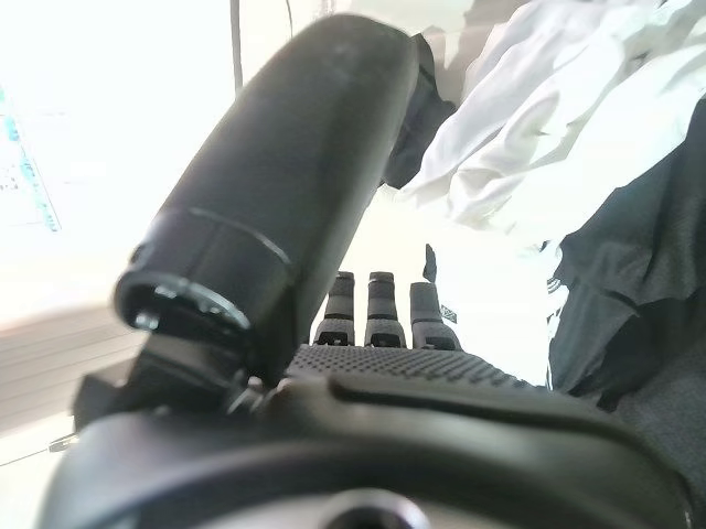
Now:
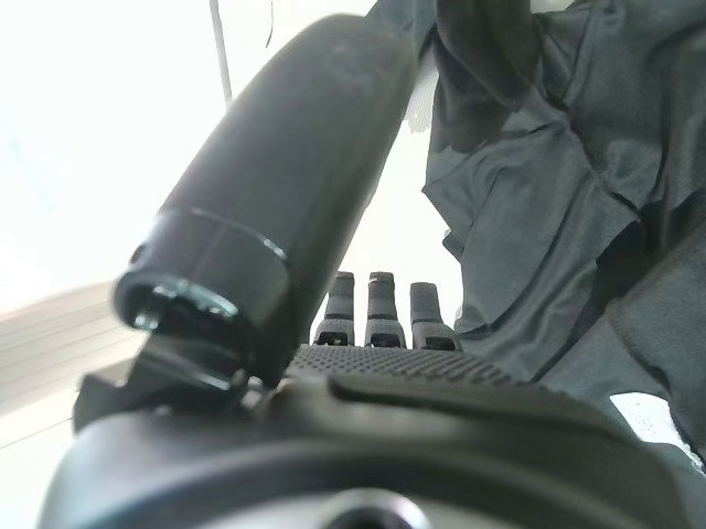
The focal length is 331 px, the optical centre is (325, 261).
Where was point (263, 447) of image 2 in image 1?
on the gripper
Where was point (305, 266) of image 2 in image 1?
on the gripper
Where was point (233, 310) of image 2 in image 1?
on the gripper
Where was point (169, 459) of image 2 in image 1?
on the gripper
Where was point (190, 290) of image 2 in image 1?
on the gripper
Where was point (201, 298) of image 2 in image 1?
on the gripper
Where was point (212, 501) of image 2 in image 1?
on the gripper
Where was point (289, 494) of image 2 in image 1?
on the gripper
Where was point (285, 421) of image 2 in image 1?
on the gripper
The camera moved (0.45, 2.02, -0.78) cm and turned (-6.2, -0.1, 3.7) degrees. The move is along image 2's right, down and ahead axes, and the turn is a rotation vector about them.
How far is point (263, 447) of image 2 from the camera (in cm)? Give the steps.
Match in image 1: it moves with the camera, so can't triangulate
Depth: about 4.3 cm
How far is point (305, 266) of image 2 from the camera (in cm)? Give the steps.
Match in image 1: it moves with the camera, so can't triangulate
Depth: about 5.1 cm
